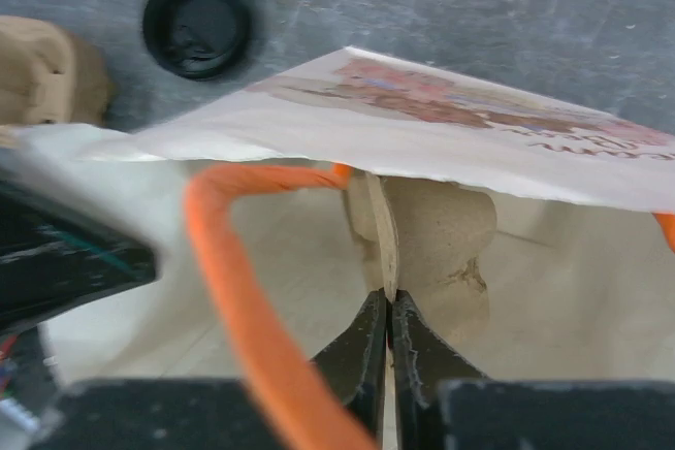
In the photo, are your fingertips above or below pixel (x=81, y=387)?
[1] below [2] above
2
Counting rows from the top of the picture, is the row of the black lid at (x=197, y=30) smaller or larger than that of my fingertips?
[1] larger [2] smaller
2
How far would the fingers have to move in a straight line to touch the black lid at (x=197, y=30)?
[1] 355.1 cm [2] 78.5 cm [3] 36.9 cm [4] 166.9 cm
3
